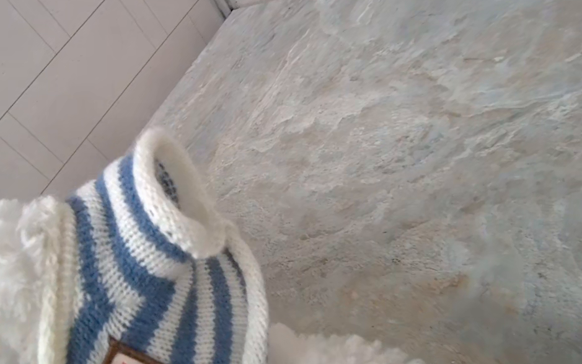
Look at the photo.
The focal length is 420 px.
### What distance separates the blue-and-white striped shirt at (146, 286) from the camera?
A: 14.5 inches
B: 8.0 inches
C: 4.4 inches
C: 4.4 inches

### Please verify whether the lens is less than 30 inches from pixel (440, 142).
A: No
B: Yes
B: Yes

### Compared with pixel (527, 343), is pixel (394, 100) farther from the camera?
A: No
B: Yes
B: Yes

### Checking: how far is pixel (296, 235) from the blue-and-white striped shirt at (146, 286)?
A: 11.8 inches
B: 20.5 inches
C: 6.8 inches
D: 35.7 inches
A: 11.8 inches

